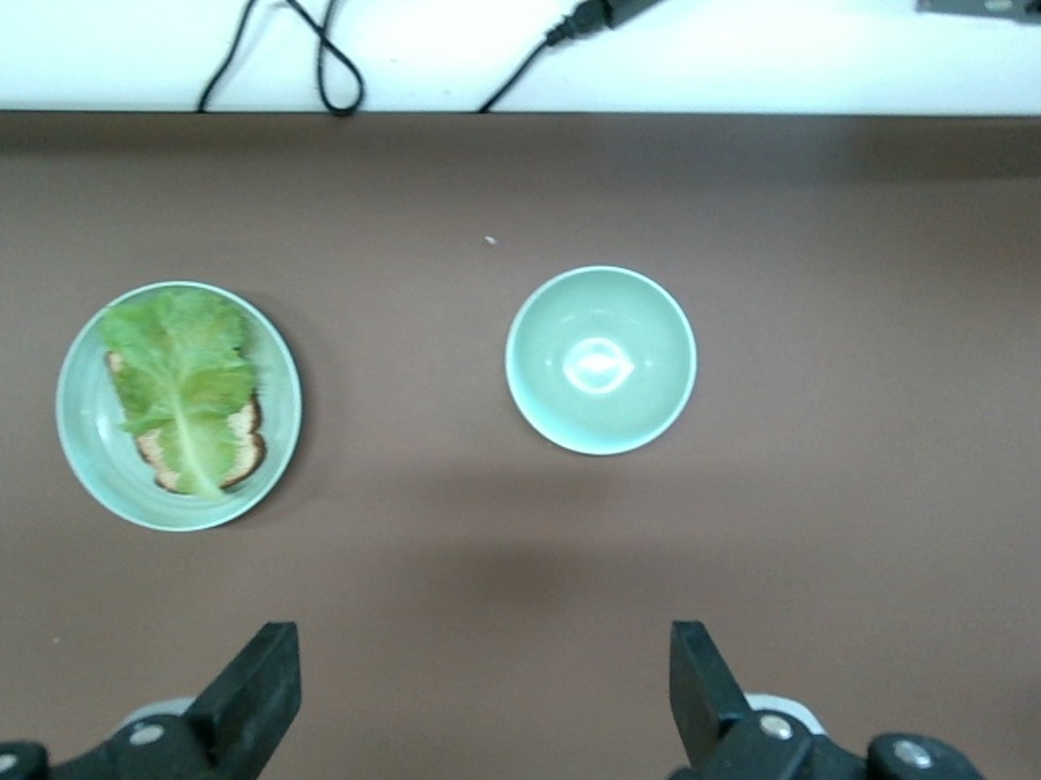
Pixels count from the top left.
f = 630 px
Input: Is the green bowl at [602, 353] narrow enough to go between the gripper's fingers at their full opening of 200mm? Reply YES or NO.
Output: YES
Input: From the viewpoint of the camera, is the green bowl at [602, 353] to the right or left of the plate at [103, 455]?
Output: right
